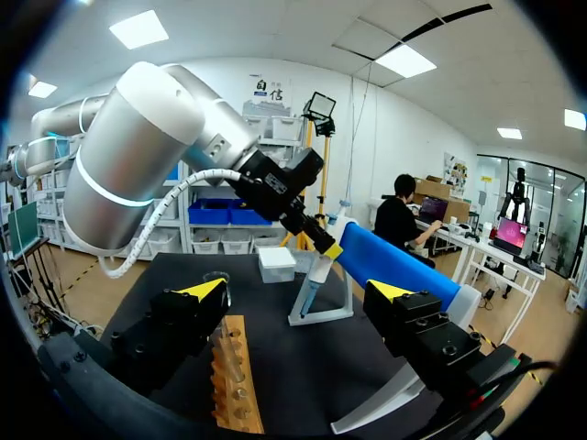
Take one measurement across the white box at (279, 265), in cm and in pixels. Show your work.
Real size ~ 10.9 cm
Opposite edges: (259, 265), (294, 265)
Apparent size = 294 - 259 = 35 px
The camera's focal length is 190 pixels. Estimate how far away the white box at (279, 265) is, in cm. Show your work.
Distance from the camera = focal length * real size / apparent size = 190 * 10.9 / 35 = 59.2 cm
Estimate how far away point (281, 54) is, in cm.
184.2
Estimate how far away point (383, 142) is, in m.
2.652
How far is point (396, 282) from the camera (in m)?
0.183
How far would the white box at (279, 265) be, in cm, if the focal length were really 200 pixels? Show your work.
Distance from the camera = focal length * real size / apparent size = 200 * 10.9 / 35 = 62.3 cm
